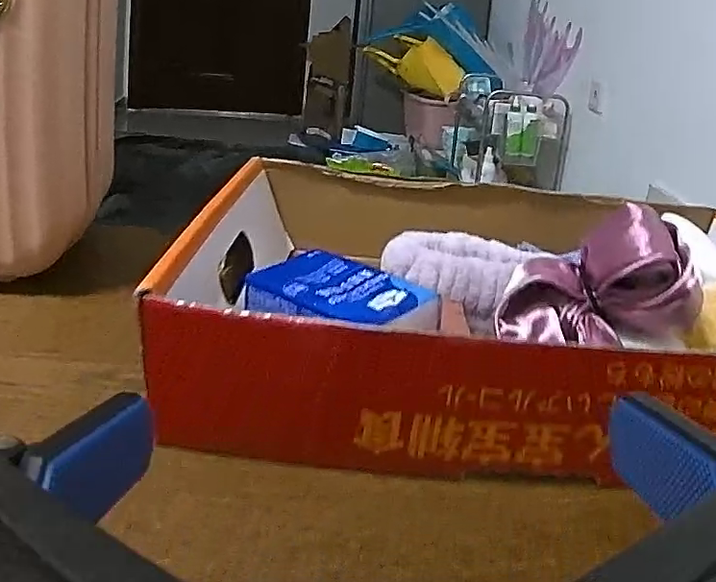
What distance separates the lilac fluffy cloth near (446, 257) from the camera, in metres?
0.372 meters.
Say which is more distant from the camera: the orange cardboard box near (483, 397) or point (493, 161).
Point (493, 161).
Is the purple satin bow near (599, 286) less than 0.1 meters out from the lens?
No.
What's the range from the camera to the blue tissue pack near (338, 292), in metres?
0.312 meters.
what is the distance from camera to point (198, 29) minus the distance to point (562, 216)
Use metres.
3.906 meters.
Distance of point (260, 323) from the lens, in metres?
0.263 meters.
